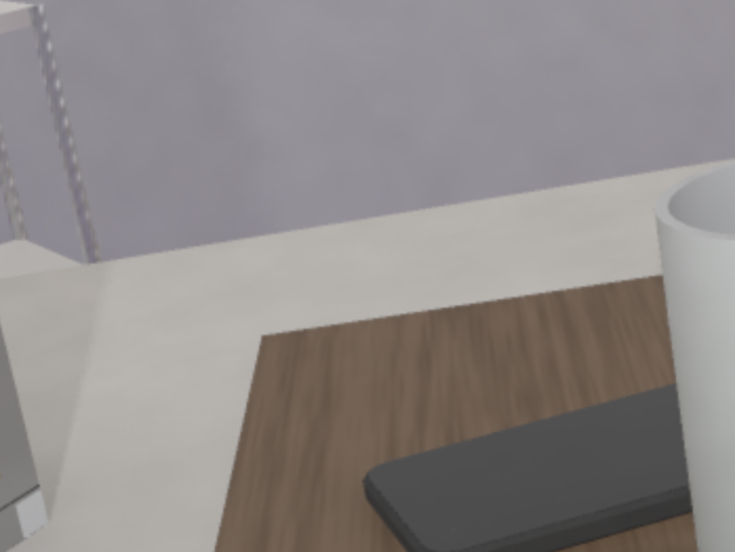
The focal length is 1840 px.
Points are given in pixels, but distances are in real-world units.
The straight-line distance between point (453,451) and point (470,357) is 4 inches.
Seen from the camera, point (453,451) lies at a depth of 22 inches.
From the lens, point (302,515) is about 22 inches away.
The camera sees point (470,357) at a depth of 26 inches.
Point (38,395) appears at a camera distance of 28 inches.
